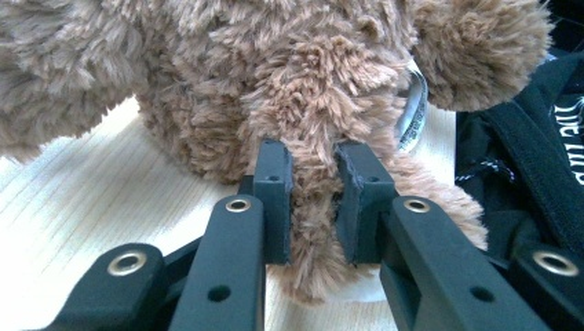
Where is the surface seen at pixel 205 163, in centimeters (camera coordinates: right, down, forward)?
(-4.0, -0.1, 13.8)

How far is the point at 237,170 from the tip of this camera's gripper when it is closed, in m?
0.041

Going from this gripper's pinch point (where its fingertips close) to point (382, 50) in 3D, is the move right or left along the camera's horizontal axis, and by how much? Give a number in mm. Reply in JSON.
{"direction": "right", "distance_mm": 20}

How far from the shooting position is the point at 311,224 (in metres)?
0.092

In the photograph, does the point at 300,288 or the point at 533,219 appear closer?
the point at 300,288

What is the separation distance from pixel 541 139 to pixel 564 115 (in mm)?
57

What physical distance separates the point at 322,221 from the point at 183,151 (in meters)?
0.081

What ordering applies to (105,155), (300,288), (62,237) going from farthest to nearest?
1. (105,155)
2. (62,237)
3. (300,288)

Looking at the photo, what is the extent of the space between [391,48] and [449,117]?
0.117m

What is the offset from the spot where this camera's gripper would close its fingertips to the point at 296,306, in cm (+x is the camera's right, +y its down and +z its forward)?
(-0.8, 5.6, 1.1)

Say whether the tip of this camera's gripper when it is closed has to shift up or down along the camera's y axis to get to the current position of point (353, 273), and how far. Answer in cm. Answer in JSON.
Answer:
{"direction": "down", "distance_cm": 3.1}

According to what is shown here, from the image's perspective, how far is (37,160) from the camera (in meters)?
0.149

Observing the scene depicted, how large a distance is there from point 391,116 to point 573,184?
0.427 feet

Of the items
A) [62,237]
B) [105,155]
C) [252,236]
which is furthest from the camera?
[105,155]

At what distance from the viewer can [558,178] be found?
0.159m

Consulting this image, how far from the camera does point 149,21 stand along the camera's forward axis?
10.3 centimetres

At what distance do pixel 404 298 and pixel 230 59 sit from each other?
8.7 centimetres

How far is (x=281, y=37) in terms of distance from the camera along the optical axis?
95 mm

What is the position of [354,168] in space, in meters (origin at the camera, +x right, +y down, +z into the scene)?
(0.017, 0.001, 0.083)

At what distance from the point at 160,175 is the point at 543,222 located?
19.7cm

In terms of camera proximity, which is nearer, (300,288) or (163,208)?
(300,288)

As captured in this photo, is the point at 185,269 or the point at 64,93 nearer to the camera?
the point at 185,269

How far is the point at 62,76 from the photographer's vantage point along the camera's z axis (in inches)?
3.88

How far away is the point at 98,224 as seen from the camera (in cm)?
13.4

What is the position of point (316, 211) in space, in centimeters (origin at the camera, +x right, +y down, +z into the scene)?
(0.7, 1.4, 9.3)

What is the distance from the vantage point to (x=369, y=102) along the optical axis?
0.318ft

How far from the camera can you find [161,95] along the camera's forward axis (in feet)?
0.402
